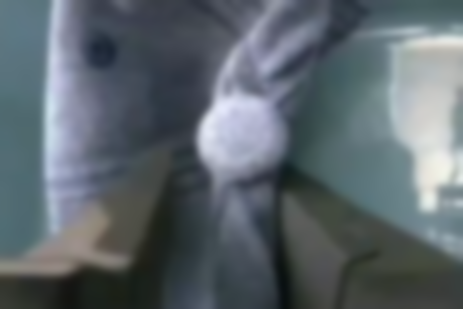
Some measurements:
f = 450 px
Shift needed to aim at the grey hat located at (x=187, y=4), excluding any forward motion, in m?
Left: 0.008 m; up: 0.040 m.

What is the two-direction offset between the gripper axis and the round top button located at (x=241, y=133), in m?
Right: 0.001 m; up: 0.022 m.

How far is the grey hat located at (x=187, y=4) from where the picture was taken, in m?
Approx. 0.099 m.

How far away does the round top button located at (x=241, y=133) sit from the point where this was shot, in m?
Approx. 0.078 m.

